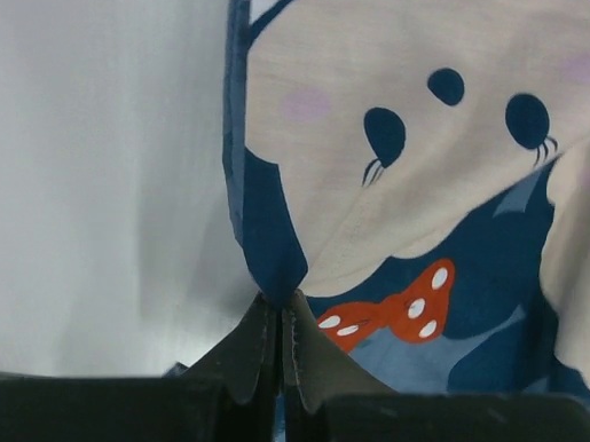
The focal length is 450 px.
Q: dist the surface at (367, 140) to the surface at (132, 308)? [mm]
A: around 162 millimetres
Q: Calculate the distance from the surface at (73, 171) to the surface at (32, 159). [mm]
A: around 19 millimetres
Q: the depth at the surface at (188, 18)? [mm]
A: around 179 millimetres
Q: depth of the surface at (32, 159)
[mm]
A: around 206 millimetres
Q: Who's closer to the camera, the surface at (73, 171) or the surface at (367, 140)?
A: the surface at (367, 140)
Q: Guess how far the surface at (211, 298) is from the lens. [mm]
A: around 243 millimetres
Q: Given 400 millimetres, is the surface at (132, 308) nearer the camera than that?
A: yes
